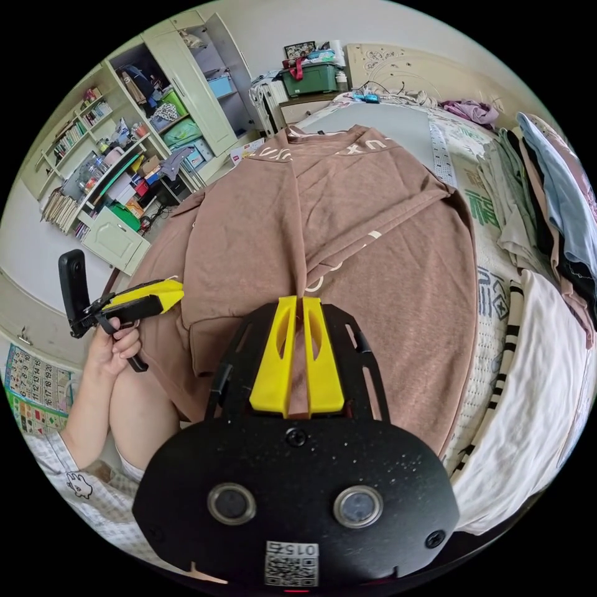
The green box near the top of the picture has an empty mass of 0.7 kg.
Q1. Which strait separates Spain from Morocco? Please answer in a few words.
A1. The Strait of Gibraltar

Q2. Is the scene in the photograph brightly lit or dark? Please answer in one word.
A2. Bright

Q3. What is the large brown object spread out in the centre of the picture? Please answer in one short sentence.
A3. It is a brown long-sleeved sweatshirt.

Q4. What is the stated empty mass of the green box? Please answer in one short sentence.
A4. The empty mass of the green box is 0.7 kg.

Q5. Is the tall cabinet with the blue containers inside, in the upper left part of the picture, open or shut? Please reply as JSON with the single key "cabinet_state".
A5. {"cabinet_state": "open"}

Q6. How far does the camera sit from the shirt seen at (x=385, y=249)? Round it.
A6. ~0.20m

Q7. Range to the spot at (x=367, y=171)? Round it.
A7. ~0.27m

